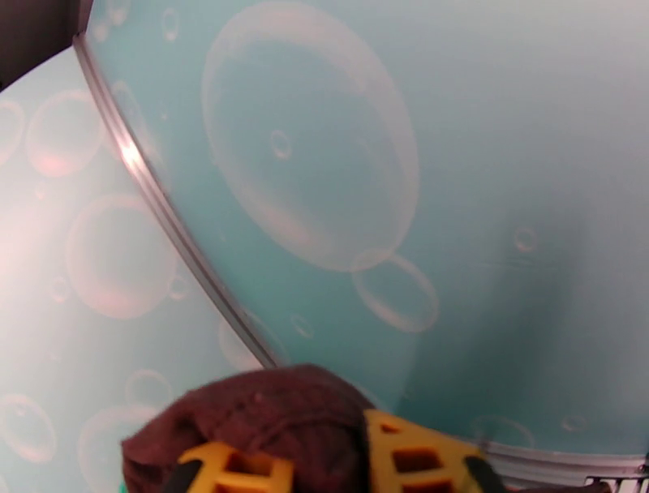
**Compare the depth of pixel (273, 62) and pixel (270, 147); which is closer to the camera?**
pixel (273, 62)

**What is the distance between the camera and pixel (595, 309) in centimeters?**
19.2 cm

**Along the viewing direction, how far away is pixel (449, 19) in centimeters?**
15.6 cm

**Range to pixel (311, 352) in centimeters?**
56.2 cm

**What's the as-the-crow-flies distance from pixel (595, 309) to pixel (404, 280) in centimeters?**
17.9 cm

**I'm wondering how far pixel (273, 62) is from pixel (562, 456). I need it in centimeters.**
52.4 cm

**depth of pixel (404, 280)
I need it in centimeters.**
31.5 cm

